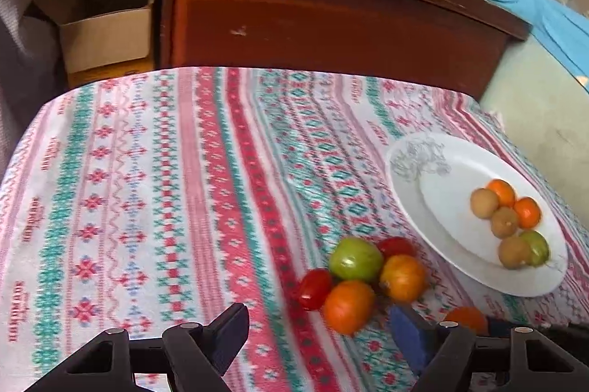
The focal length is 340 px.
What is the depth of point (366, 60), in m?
0.362
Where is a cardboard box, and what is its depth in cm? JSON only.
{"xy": [103, 45], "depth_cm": 32.5}
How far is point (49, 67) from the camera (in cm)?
29.5
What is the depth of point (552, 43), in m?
0.348
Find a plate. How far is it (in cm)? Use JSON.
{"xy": [432, 172], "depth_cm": 31.8}
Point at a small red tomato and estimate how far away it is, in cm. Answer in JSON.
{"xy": [317, 283], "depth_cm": 19.4}
